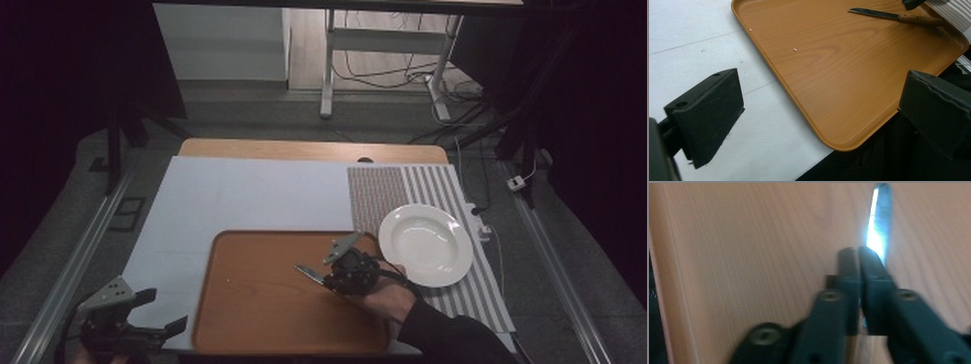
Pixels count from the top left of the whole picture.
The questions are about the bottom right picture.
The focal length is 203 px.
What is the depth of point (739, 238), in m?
0.153
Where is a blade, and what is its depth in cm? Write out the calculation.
Pixel: (879, 220)
Edge pixels: (870, 215), (891, 218)
Apparent size = sqrt((891 - 870)**2 + (218 - 215)**2) = 21 px
True size ~ 1.6 cm
Depth = focal length * true size / apparent size = 203 * 1.6 / 21 = 15.5 cm
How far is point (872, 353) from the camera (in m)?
0.109
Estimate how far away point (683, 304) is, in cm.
14.0
